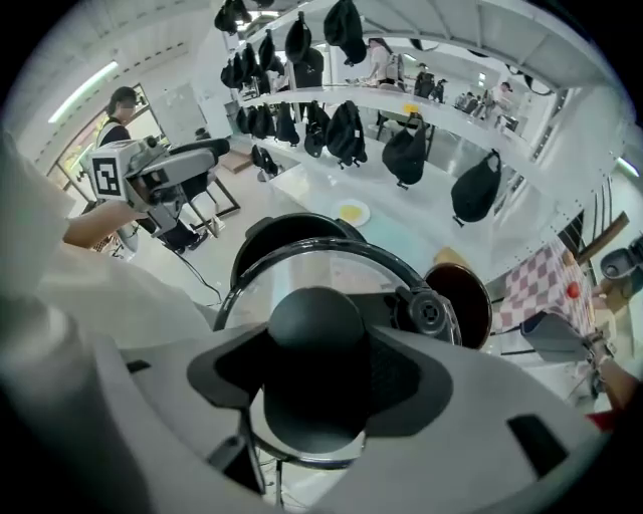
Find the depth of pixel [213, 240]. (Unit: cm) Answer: Roughly 145.8 centimeters
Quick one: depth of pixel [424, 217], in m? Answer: Roughly 0.559 meters
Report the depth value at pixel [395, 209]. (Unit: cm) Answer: Roughly 58.3 centimeters
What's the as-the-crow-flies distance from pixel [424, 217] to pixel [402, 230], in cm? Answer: Roughly 15.7 centimeters
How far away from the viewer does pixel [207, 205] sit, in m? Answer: Roughly 1.762 meters
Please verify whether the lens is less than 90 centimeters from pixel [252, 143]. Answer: Nope
